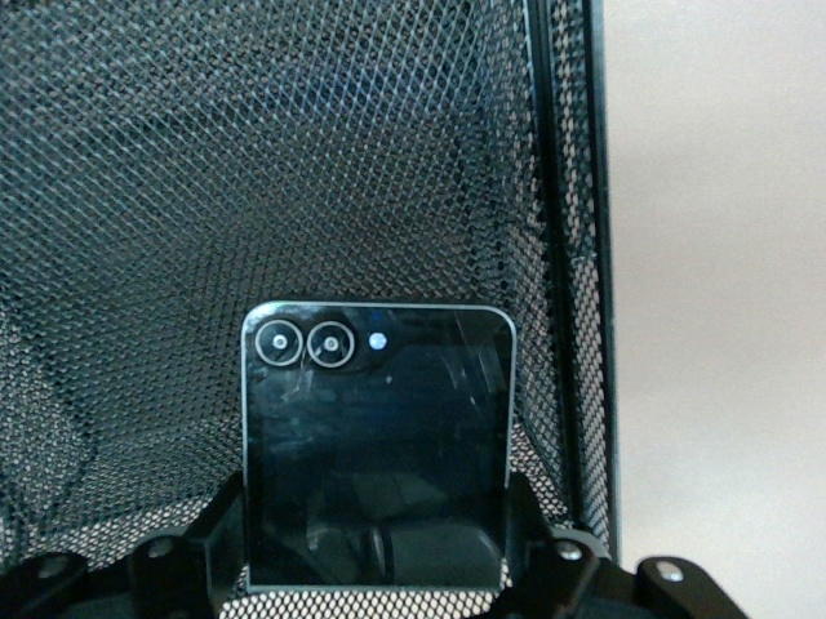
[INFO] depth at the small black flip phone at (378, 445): 5.3 in
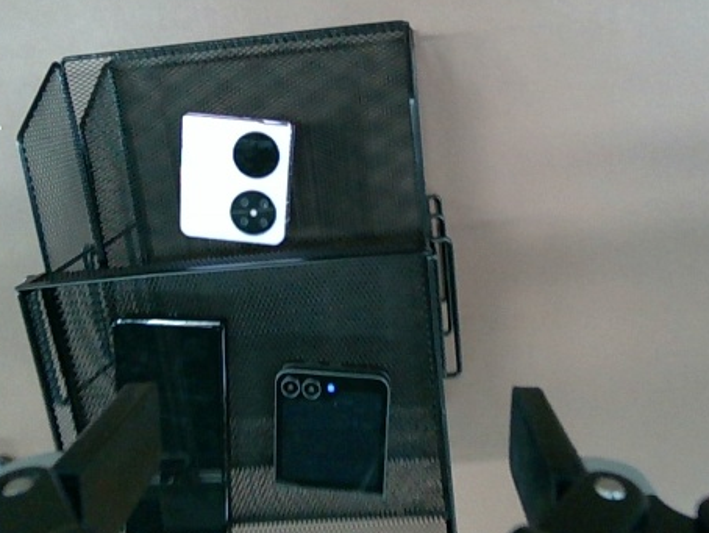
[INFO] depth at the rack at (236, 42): 18.3 in
